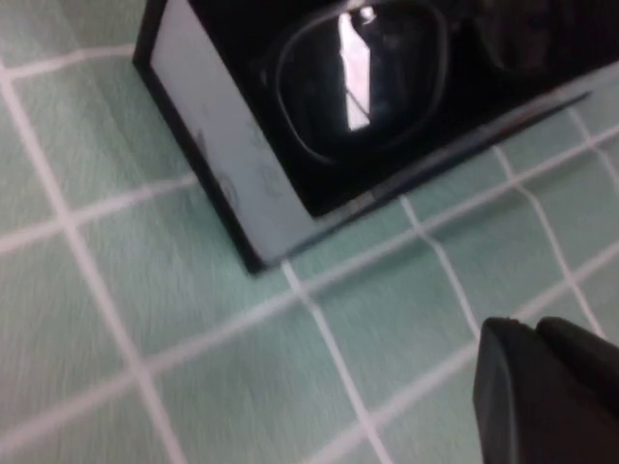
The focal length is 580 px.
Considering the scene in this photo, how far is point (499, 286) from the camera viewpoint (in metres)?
0.228

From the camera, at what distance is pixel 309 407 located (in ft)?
0.605

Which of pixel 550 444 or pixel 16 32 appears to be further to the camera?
pixel 16 32

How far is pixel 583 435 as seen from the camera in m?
0.070

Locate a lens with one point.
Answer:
(358,78)

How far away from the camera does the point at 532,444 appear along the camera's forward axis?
0.067 m

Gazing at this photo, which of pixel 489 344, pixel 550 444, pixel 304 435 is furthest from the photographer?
pixel 304 435

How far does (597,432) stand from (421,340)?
13.7cm

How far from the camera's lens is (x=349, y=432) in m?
0.187

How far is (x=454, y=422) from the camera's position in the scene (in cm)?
20.3

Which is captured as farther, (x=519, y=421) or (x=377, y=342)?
(x=377, y=342)

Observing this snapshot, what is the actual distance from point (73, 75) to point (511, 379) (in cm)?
16.1

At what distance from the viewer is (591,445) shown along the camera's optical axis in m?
0.067

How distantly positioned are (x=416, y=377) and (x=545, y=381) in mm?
121

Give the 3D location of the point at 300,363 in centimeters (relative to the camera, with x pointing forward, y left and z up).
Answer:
(18.8, 0.2, -4.0)

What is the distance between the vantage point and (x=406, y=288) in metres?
0.212

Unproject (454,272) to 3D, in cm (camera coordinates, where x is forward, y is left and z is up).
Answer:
(22.1, -5.6, -1.2)

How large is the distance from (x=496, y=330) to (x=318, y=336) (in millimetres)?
93
